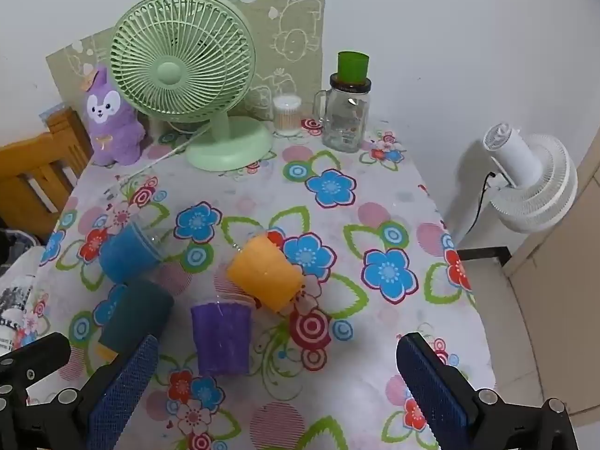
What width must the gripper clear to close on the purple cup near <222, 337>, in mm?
59 mm or so.
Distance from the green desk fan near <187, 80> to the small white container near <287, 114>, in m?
Best guess: 0.245 m.
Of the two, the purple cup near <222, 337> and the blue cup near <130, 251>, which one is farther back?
the blue cup
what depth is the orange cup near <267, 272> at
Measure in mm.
Close to 310 mm.
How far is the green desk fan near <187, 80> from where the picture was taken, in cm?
31.2 cm from the camera.
